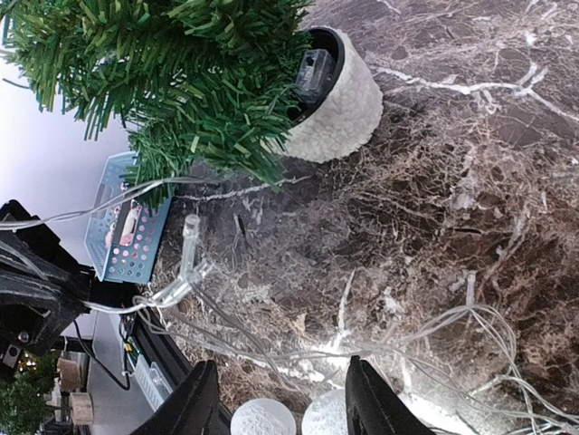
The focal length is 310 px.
- How far away does the spot at pixel (526,41) sit from the point where this was shot, in cm? Roughly is fine.
- 15 cm
- Please tell me whether the spot at pixel (379,168) or the spot at pixel (438,203) is farther from the camera.
- the spot at pixel (379,168)
- Compute the depth of the spot at pixel (285,339) in camera coordinates. I need it in cm. Roughly is fine.
- 24 cm
- What is the direct line distance between the spot at pixel (395,259) and the spot at pixel (179,126), in cm? Roughly is fine.
- 16 cm
- I'm checking: the spot at pixel (179,126) further than 8.3 cm from the camera? Write 1 for yes and 0 for no.
- 1
- Distance of the spot at pixel (379,168) relative to the spot at pixel (438,203), in cm? Roughly is fine.
- 6 cm
- Can you estimate how far the spot at pixel (289,247) is from the spot at pixel (285,339), in cm? Roughly is fine.
- 8 cm
- Taking the spot at pixel (395,259) as the reference, how far behind it is the spot at pixel (289,247) in depth, in cm? Roughly is fine.
- 7 cm
